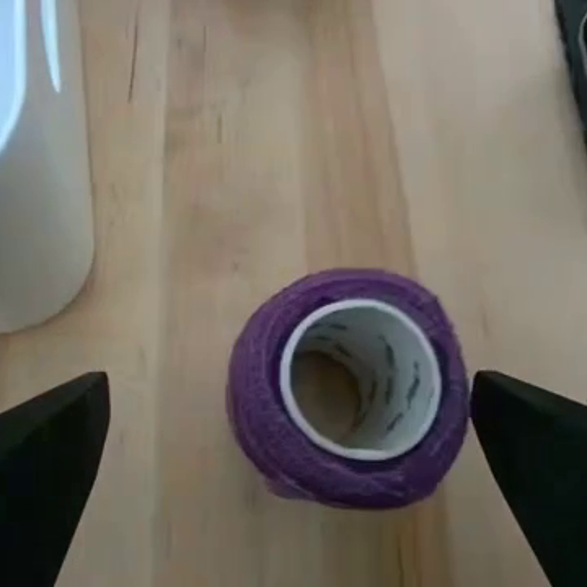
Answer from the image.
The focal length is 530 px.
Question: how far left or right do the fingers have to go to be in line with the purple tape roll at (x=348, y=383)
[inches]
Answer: 0.7 in to the right, roughly.

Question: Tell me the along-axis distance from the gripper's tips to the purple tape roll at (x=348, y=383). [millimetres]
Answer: Looks like 35 mm.

